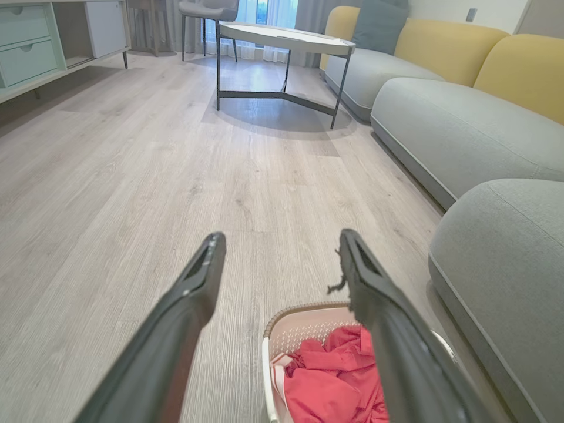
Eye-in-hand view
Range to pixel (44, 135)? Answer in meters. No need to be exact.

The camera is 1.26m from pixel (44, 135).

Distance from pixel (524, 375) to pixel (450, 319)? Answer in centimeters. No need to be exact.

Close to 25cm.

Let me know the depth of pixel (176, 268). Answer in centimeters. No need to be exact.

Estimated at 76cm.

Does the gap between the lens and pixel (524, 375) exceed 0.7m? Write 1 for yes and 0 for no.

0

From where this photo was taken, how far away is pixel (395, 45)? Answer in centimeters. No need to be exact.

Maybe 273cm.

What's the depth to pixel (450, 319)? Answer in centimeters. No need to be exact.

Roughly 71cm.

